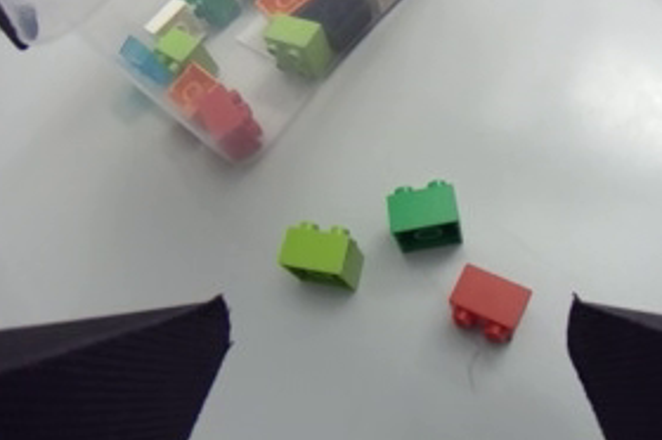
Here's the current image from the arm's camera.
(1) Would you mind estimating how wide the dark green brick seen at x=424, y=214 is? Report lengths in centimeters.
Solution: 3.2 cm.
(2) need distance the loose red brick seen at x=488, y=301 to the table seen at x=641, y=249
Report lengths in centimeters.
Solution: 9.0 cm.
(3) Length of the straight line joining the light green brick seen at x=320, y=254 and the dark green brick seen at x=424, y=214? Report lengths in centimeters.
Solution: 5.1 cm.
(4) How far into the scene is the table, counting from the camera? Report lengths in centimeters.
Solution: 24.9 cm.
